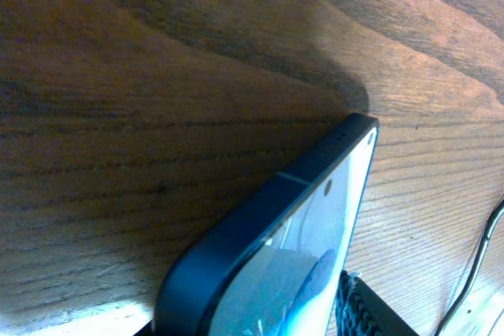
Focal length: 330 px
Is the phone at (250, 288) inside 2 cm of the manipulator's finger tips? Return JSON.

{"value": false}

